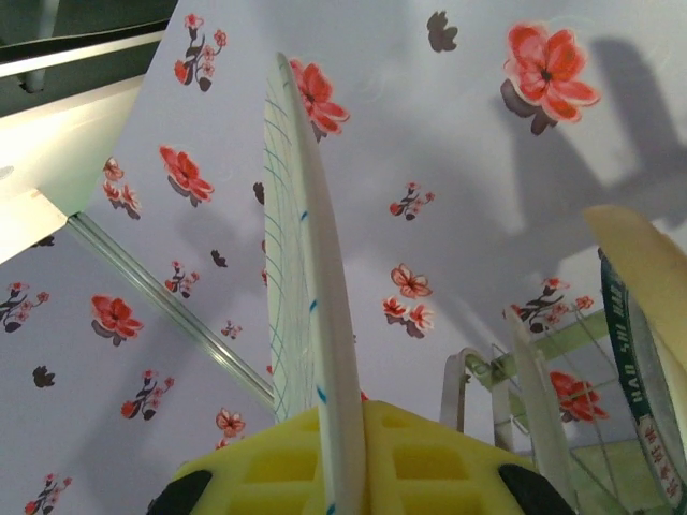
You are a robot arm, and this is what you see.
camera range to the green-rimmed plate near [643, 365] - 32.9 cm
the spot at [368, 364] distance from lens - 81.8 cm
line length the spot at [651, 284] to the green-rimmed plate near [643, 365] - 17.6 cm
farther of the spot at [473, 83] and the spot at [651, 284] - the spot at [473, 83]
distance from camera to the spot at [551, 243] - 53.7 cm
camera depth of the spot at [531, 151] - 48.5 cm
